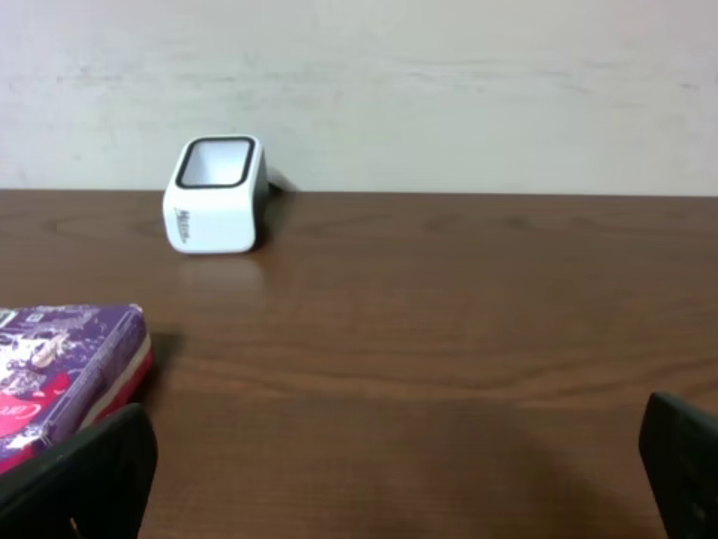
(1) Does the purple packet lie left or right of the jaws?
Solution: left
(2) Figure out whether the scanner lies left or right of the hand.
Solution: left
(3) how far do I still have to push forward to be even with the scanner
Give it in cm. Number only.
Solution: 37.8
